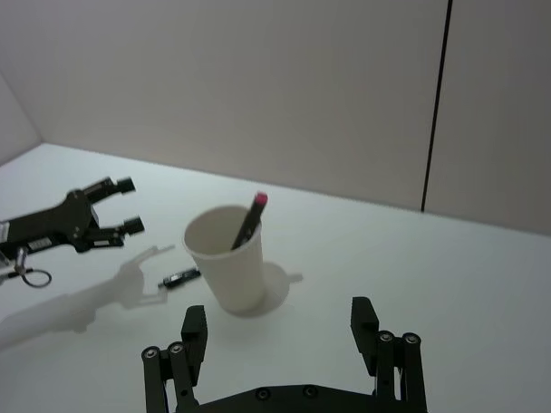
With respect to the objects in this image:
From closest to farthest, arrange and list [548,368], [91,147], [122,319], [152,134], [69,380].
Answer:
1. [548,368]
2. [69,380]
3. [122,319]
4. [152,134]
5. [91,147]

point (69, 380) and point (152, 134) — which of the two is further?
point (152, 134)

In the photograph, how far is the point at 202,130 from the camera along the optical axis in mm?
651

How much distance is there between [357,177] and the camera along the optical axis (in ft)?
1.820

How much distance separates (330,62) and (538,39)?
0.707 feet

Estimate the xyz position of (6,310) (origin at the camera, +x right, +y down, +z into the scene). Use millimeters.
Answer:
(-383, 148, 497)

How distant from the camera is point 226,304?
0.429 metres

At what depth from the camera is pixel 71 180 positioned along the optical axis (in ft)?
2.526

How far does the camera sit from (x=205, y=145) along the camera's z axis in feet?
2.203

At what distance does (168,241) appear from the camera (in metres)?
0.574

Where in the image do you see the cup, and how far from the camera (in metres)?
(228, 271), 0.375 metres

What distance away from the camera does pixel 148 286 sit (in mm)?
497

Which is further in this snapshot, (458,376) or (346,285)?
(346,285)

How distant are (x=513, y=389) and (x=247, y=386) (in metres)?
0.255

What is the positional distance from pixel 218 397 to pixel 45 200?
0.587 m

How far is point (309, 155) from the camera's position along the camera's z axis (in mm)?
572

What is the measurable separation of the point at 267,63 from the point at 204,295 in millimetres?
332

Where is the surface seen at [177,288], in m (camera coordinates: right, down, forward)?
(-0.135, 0.113, 0.489)
